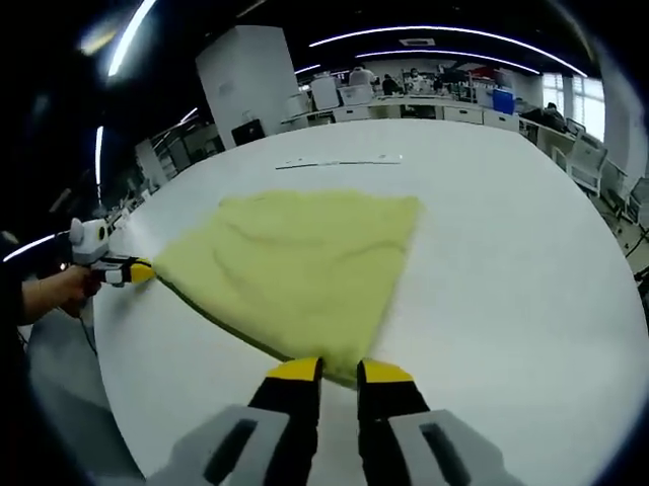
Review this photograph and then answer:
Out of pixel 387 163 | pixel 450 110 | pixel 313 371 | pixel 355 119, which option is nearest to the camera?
pixel 313 371

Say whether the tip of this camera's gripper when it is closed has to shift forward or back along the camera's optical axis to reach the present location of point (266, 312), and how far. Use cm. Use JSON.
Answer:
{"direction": "forward", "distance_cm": 2.7}

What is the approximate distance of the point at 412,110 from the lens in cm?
367.5

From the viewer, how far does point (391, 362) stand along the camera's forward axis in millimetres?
120

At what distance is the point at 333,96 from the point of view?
1845 millimetres

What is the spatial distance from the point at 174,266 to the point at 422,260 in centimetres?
30.6

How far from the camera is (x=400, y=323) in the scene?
14.0 cm

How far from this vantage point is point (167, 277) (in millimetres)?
228

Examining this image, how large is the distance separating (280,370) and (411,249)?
151 millimetres

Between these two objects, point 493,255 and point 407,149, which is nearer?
point 493,255

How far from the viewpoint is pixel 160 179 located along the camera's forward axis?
13.501 feet

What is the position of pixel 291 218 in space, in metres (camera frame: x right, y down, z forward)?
(-0.056, -0.053, 0.264)

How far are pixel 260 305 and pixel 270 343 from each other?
3.4cm

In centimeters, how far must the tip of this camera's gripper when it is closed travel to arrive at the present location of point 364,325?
1.6

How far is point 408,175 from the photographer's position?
1.001 ft

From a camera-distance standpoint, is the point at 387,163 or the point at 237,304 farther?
the point at 387,163

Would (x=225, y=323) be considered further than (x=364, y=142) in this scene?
No

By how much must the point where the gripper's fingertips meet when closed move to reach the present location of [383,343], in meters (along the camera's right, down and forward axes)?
(0.021, 0.000, 0.003)

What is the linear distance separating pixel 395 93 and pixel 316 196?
18.140ft

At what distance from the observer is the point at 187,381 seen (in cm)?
12.7

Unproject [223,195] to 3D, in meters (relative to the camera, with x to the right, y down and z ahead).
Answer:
(-0.260, -0.149, 0.433)

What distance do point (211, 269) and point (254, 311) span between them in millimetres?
101

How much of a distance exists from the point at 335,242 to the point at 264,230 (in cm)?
10.1

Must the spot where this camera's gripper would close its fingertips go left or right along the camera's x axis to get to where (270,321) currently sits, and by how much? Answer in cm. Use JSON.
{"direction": "left", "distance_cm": 5.9}

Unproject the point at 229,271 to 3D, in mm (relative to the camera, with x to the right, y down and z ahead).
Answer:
(-110, 13, 203)

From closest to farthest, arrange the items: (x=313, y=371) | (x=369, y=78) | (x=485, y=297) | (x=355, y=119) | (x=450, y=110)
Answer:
1. (x=313, y=371)
2. (x=485, y=297)
3. (x=450, y=110)
4. (x=355, y=119)
5. (x=369, y=78)

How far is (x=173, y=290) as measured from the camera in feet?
0.720
